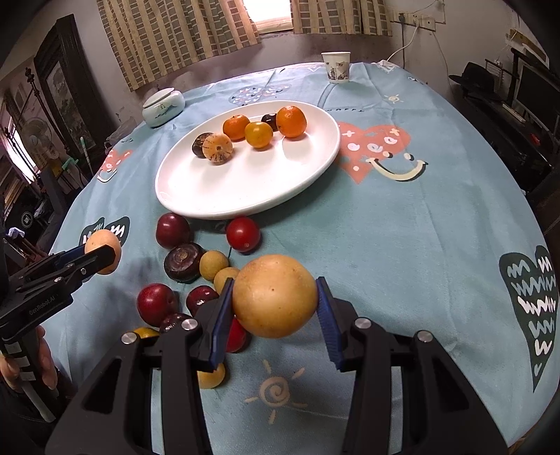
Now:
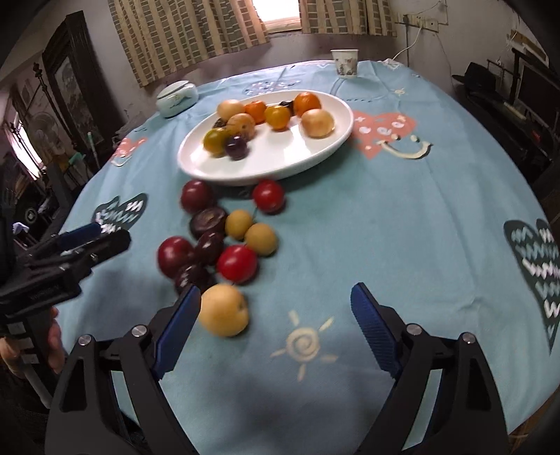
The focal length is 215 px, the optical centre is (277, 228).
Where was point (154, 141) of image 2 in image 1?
[139, 154]
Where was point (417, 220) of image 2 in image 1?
[405, 259]
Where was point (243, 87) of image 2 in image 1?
[230, 94]
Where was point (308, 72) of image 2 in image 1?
[297, 76]
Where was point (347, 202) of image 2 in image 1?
[328, 238]
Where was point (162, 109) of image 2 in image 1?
[147, 119]
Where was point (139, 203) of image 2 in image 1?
[121, 228]
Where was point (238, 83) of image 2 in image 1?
[226, 89]
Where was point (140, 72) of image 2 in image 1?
[131, 76]
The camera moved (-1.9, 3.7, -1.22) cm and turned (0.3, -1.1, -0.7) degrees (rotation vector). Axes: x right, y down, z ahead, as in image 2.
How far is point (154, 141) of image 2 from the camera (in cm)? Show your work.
In image 1: (139, 154)
Lens distortion: too large to triangulate
Depth ≈ 43.5 cm
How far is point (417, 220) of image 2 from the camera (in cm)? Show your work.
In image 1: (405, 259)
Lens distortion: too large to triangulate
Depth ≈ 17.1 cm
